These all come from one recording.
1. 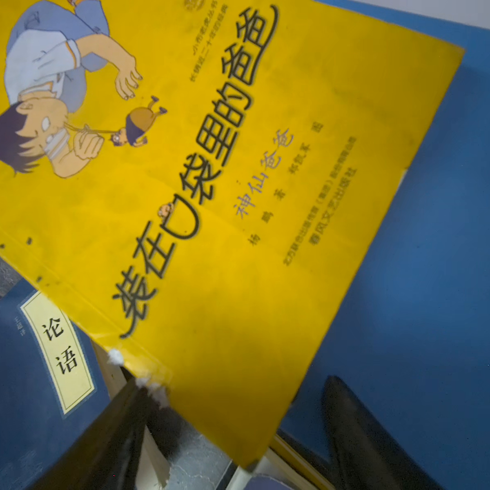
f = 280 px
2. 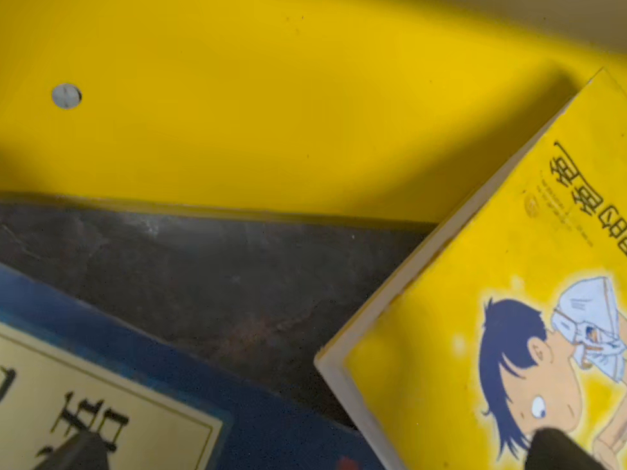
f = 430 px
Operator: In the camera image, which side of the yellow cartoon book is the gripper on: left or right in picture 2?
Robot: Left
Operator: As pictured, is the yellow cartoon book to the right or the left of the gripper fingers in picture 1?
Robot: Left
